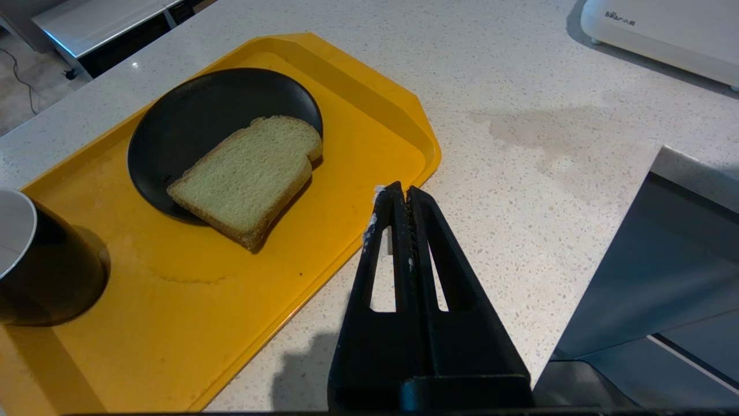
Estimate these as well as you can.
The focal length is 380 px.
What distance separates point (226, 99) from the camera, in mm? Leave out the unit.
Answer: 425
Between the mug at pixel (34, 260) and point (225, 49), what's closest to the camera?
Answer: mug at pixel (34, 260)
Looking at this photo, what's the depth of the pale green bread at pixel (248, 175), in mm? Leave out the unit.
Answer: 346
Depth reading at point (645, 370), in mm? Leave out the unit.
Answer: 794
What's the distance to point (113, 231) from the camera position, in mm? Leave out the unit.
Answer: 359
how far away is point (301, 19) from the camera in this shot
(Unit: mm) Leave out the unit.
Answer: 520
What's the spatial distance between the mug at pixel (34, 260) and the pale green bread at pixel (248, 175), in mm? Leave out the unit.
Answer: 163
